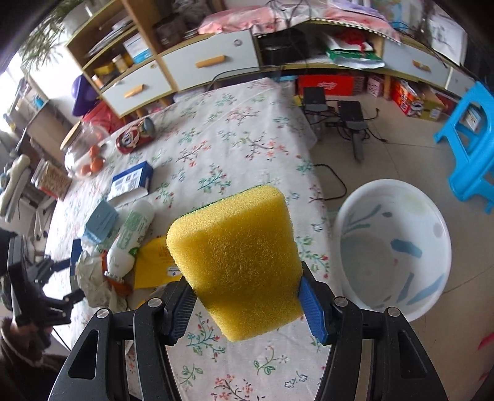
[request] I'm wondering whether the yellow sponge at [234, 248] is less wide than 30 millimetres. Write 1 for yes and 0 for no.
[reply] 0
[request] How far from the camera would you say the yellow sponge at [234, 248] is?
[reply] Around 86 millimetres.
